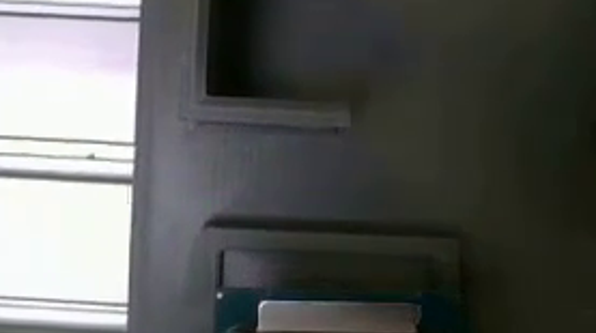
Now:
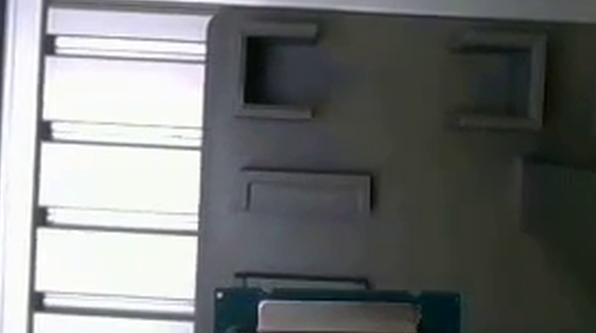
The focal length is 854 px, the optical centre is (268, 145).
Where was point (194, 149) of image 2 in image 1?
[116, 179]
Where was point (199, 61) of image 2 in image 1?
[128, 17]
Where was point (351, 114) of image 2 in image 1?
[417, 119]
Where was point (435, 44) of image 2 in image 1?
out of view
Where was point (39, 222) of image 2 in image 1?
out of view
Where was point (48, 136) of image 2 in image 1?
out of view
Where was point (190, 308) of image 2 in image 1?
out of view
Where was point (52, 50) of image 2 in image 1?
out of view
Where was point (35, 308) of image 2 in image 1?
out of view
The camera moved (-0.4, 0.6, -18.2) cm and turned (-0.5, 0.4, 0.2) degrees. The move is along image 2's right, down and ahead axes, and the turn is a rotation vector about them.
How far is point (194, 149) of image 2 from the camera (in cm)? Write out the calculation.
Match in image 1: (116, 179)
Lens distortion: small
Without the rotation = (116, 179) rotated by (0.5, -0.4, -0.2) degrees = (110, 172)
Shift in x = 110 - 194 = -84 px
Pixels from centre = 110 - 268 = -158 px
Depth = (focal length × move right - pixels from centre × move ahead) / shift = (854 × (-0.4) - (-158) × (-18.2)) / (-84) = (-341.6 - 2875.6) / (-84) = -3217.2 / (-84) = 38.3 cm
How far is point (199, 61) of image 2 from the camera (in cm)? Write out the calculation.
Match in image 1: (128, 17)
Lens distortion: small
Without the rotation = (128, 17) rotated by (0.5, -0.4, -0.2) degrees = (121, 10)
Shift in x = 121 - 199 = -78 px
Pixels from centre = 121 - 268 = -147 px
Depth = (focal length × move right - pixels from centre × move ahead) / shift = (854 × (-0.4) - (-147) × (-18.2)) / (-78) = (-341.6 - 2675.4) / (-78) = -3017 / (-78) = 38.7 cm
